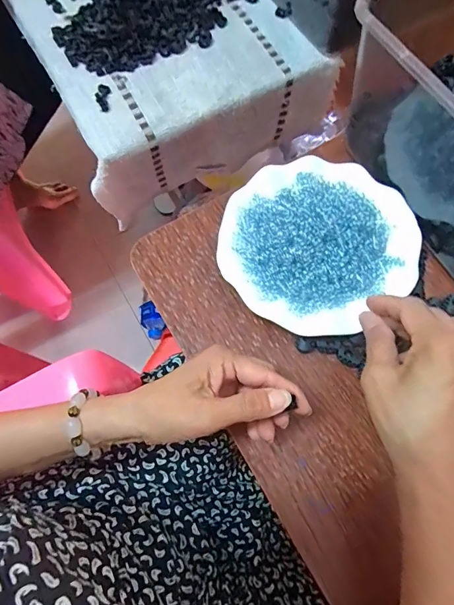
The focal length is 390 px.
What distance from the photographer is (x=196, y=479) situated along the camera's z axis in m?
0.452

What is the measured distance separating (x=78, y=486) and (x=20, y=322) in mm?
640

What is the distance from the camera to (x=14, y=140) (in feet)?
1.984

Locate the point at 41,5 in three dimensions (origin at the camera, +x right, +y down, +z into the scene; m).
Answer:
(-0.258, -0.413, 0.545)

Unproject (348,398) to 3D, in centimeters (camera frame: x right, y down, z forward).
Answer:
(10.9, 8.6, 35.0)

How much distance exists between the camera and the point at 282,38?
1.758ft

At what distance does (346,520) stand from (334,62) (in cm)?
54.4

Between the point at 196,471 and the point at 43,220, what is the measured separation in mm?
824

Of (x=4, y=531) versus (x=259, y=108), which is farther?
(x=259, y=108)

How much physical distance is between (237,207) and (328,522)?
289 mm

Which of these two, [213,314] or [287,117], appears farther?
[287,117]

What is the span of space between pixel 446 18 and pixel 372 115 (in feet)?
1.065

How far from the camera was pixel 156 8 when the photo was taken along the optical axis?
51.7 cm

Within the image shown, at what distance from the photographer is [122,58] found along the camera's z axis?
0.504 meters

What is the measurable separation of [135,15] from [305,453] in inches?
22.10

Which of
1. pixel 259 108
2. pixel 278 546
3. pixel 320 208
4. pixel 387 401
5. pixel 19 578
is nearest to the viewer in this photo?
pixel 19 578

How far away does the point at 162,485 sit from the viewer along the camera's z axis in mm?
426

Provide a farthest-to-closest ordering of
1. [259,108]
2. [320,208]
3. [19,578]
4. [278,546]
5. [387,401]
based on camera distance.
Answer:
[259,108] → [278,546] → [320,208] → [387,401] → [19,578]

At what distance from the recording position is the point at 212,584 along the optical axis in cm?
39.7

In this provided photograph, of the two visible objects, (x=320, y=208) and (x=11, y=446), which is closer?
(x=11, y=446)

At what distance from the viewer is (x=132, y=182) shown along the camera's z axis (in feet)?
1.723

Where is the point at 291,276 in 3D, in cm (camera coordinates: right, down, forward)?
(5.9, -2.4, 35.7)

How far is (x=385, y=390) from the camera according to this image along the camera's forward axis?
0.841 ft
